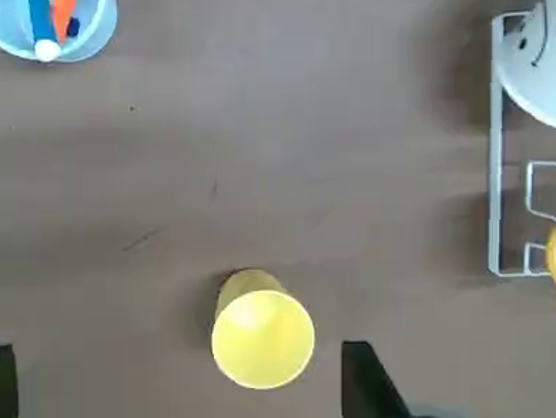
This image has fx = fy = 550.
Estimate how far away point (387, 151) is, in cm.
47.3
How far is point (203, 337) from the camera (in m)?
0.485
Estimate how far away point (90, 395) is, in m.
0.486
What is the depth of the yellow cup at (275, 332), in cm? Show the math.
Physical size ≈ 7.7 cm
Edges: (214, 321), (315, 340)
Apparent size = √((315 − 214)² + (340 − 321)²) = 103 px
Distance = focal length × physical size / apparent size = 550 × 7.7 / 103 = 41.1 cm
